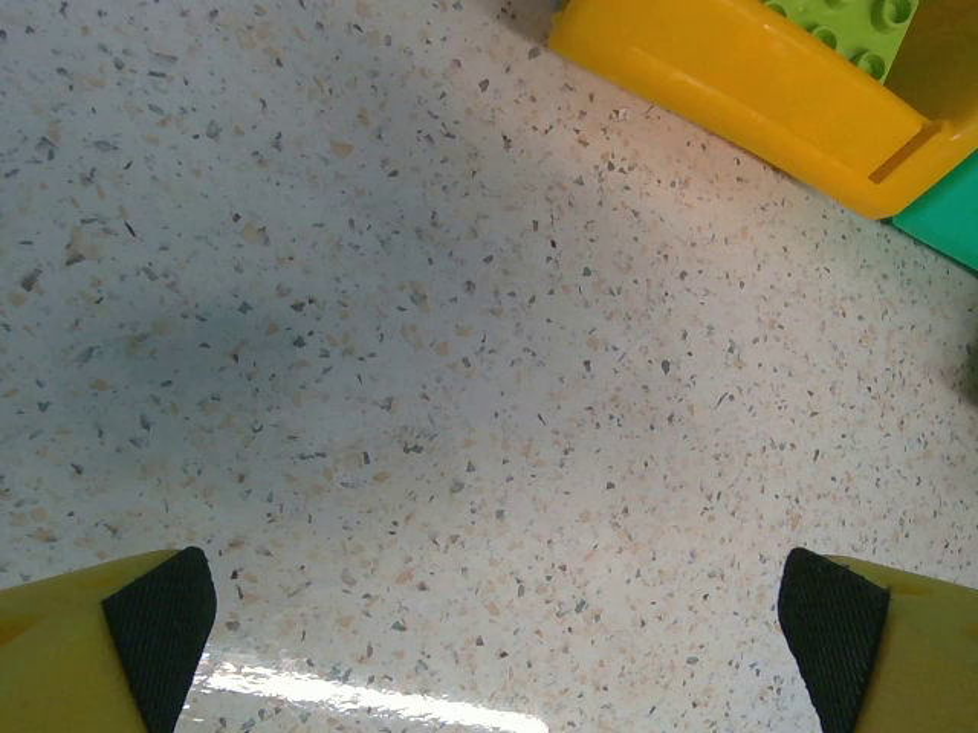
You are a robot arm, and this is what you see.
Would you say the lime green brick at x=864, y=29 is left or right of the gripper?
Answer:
The answer is right.
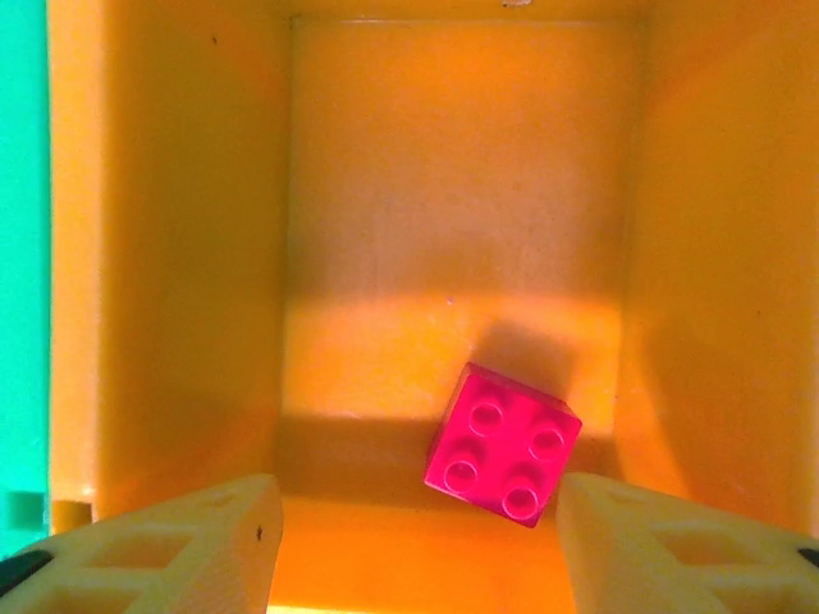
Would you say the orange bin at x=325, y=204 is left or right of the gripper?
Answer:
The answer is left.
